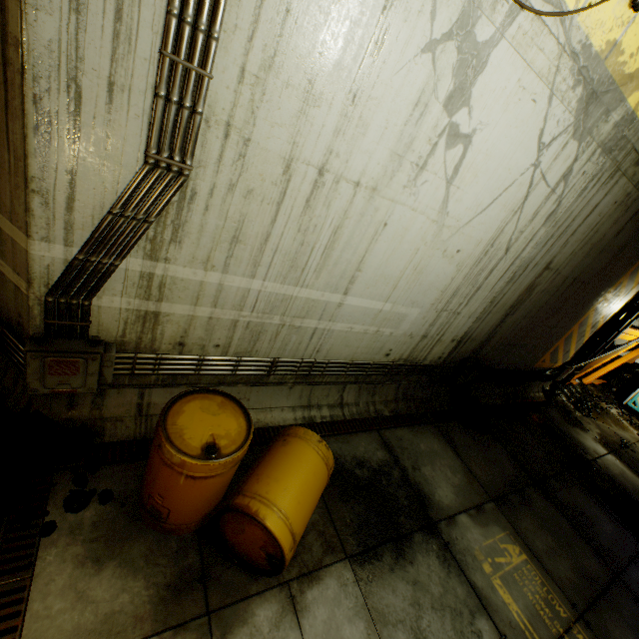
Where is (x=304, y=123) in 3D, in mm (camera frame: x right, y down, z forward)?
(-128, -1625, 2646)

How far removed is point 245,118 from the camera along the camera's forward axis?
2.46 meters

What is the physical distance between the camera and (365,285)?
161 inches

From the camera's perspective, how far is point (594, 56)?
3340 mm

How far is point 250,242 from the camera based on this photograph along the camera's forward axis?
3.11 meters

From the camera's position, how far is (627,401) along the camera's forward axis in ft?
38.4

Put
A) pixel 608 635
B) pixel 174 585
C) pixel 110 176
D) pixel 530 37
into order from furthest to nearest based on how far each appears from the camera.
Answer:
1. pixel 608 635
2. pixel 530 37
3. pixel 174 585
4. pixel 110 176

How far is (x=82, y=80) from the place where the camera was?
2.00 meters

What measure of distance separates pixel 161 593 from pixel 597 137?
271 inches

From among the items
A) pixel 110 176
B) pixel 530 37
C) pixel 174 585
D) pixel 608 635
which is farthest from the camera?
pixel 608 635

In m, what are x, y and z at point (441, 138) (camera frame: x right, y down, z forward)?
(1.24, -1.83, 3.23)

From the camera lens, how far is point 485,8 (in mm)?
2650

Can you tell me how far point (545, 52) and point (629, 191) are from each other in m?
3.48

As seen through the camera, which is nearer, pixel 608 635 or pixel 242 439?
pixel 242 439

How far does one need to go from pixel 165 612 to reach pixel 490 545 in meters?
4.14

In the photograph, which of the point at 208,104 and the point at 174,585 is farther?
the point at 174,585

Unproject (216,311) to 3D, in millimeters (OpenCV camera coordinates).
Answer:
(-1114, -91, 3443)

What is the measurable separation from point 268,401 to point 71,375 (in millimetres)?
2374

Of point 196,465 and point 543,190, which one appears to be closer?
point 196,465

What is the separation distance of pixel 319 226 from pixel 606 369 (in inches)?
547

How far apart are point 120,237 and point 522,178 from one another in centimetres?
454

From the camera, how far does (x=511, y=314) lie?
20.1 feet

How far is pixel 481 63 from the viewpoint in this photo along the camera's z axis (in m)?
2.92
